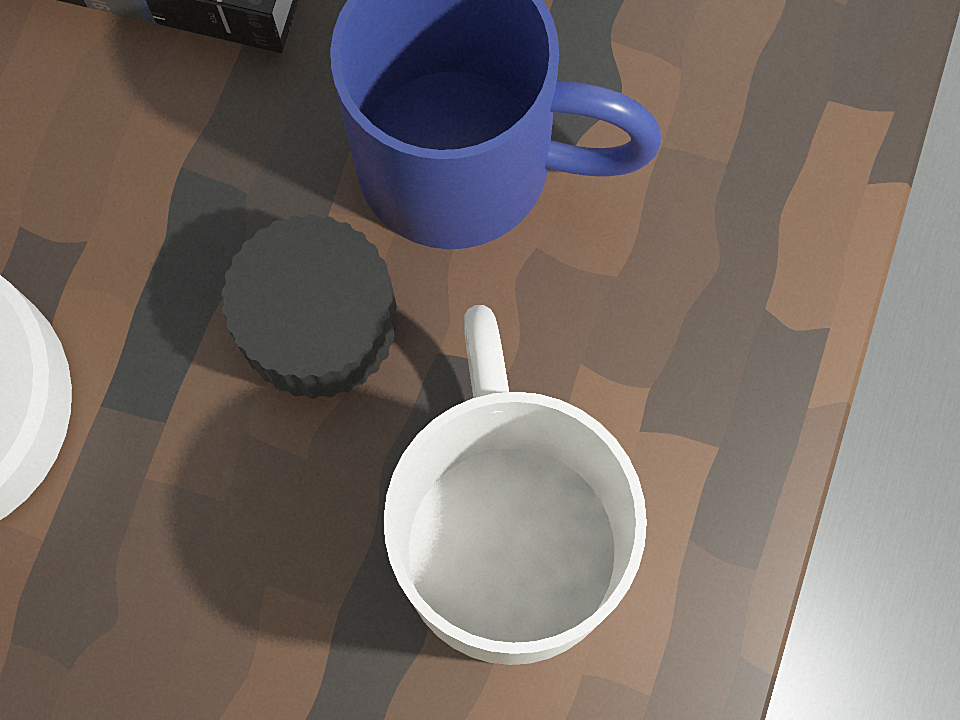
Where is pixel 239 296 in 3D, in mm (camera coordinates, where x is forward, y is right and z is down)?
(486, -80, -21)

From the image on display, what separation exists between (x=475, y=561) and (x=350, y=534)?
4.4cm

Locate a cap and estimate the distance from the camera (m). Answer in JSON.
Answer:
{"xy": [311, 306], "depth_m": 0.485}

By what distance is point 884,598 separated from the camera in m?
1.347

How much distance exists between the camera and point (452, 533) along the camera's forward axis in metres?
0.494

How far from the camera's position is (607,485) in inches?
18.35

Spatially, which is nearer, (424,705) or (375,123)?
(424,705)

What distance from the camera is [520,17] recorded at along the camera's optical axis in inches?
18.59

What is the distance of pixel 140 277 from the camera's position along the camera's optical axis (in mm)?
521

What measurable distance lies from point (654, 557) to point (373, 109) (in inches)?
7.43

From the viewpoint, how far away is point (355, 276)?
19.21 inches

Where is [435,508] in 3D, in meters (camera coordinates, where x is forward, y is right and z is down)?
(0.496, -0.015, 0.051)

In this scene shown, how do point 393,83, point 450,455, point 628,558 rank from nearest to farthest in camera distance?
point 628,558
point 450,455
point 393,83

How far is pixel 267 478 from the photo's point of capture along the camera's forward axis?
50.3 cm

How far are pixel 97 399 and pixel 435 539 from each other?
0.424ft

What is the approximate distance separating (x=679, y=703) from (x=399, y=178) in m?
0.196

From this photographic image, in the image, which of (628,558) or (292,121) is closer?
(628,558)

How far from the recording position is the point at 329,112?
536 millimetres
